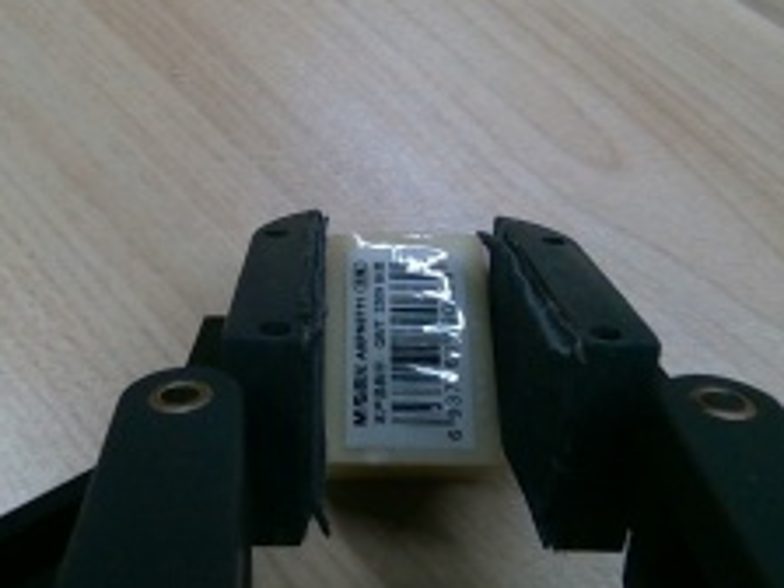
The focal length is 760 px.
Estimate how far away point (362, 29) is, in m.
0.141
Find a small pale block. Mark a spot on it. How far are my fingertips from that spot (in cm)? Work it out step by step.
Where the fingertips would meet: at (405, 299), depth ≈ 11.2 cm
Small pale block: at (411, 362), depth ≈ 9.1 cm
Ahead = object depth - fingertip depth = 9.1 - 11.2 = -2.1 cm
Right of the fingertips ≈ -0.1 cm
Down from the fingertips ≈ 0.6 cm
Straight-line distance = sqrt(ahead^2 + right^2 + down^2) = sqrt((-2.1)^2 + (-0.1)^2 + 0.6^2) = 2.2 cm
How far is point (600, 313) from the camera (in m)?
0.076
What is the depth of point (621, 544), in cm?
7.9
